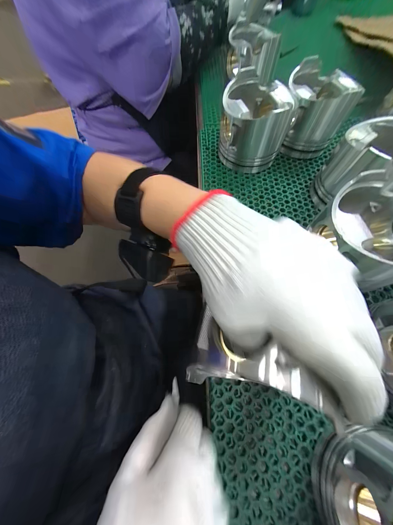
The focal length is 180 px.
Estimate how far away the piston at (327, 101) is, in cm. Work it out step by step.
Endpoints: (339, 69), (282, 153)
True size ≈ 18.3 cm
Size in the image = √((339 − 282)² + (153 − 69)²) = 102 px
Distance = focal length × true size ÷ size in the image = 180 × 18.3 ÷ 102 = 32.3 cm
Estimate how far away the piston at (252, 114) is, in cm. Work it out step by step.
Endpoints: (252, 67), (252, 173)
True size ≈ 18.7 cm
Size in the image = 173 − 67 = 106 px
Distance = focal length × true size ÷ size in the image = 180 × 18.7 ÷ 106 = 31.8 cm
